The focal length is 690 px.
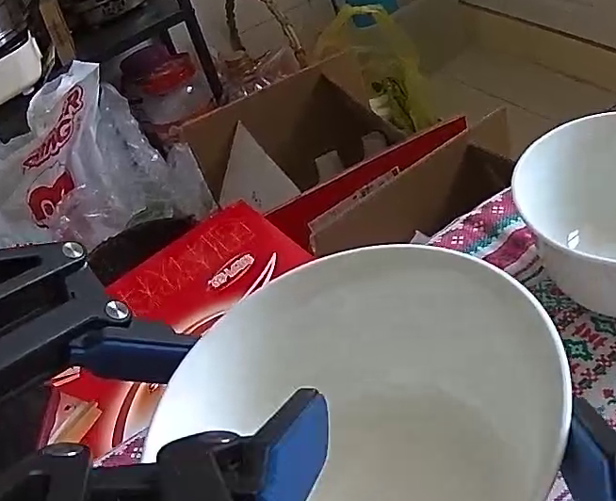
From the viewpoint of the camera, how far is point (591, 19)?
1372mm

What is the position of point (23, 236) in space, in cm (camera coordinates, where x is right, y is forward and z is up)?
(-51.4, 118.7, 2.3)

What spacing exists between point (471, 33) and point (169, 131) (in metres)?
0.82

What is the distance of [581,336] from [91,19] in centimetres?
135.3

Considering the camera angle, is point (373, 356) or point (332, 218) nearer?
point (373, 356)

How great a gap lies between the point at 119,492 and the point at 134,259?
3.120 feet

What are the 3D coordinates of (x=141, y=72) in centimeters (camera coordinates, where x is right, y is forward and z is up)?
(-37.6, 149.3, 38.5)

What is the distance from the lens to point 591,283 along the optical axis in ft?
0.85

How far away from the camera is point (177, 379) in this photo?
0.18 metres

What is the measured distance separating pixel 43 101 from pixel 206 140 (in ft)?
0.89

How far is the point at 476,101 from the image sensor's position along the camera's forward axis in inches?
61.10

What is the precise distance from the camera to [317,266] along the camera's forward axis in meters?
0.18

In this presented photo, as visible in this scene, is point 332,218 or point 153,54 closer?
point 332,218

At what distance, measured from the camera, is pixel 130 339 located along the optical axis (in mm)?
198

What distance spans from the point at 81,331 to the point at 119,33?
131.2 cm

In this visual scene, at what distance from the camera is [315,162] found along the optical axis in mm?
1159

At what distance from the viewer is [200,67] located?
144.0cm

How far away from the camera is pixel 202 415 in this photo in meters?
0.18

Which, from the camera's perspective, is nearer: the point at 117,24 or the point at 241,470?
the point at 241,470

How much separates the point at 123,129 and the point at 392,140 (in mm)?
459

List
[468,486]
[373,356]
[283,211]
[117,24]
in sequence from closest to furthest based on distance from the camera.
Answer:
[468,486]
[373,356]
[283,211]
[117,24]

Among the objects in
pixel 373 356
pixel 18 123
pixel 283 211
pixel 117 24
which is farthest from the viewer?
pixel 117 24

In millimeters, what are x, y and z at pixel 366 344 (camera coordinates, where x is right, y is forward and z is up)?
(15, 183, -25)
